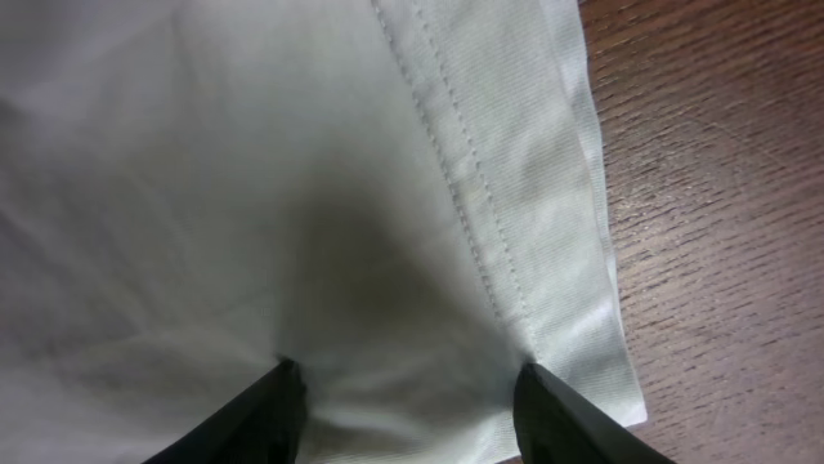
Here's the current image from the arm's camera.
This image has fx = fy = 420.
How much do I need to move up or down, in my own frame, to center the gripper on the cloth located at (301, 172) (cm)? -> 4.8 cm up
find the forward offset of the cloth from the fingertips along the gripper's pointing direction
In cm, please. -> 0.7 cm
L/R offset to the cloth from the tips (cm)? -> 2.1 cm left
